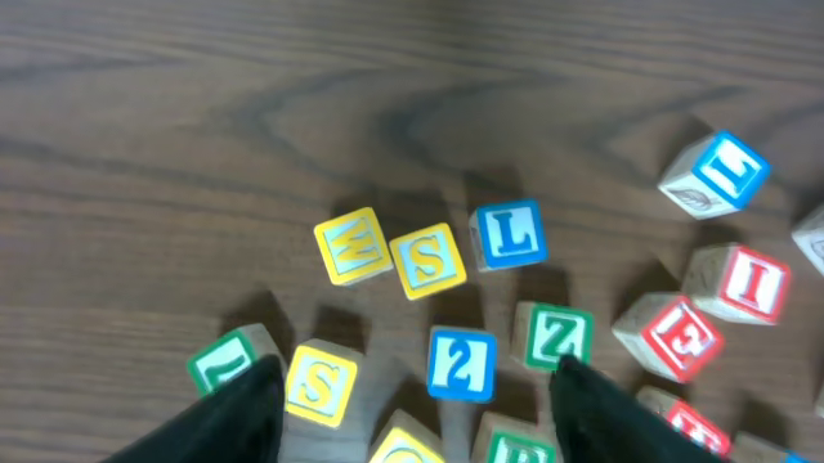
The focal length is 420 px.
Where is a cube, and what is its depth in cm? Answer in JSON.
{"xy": [716, 175], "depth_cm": 20.6}
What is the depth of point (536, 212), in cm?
20.2
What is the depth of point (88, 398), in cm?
21.8
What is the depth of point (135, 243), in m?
0.230
